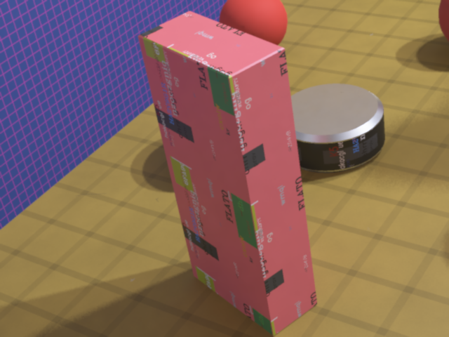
(1) So how far away from us is the can at (x=337, y=127) in this picture in centimetres? Just the number.
Solution: 64.3
(2) How much distance separates the camera from pixel (x=304, y=291) in centimetres? Just the number.
Solution: 52.8
(3) How much distance lies between the can at (x=337, y=127) and the box at (x=233, y=164), point to point in centimetres? Just the number.
Solution: 20.2
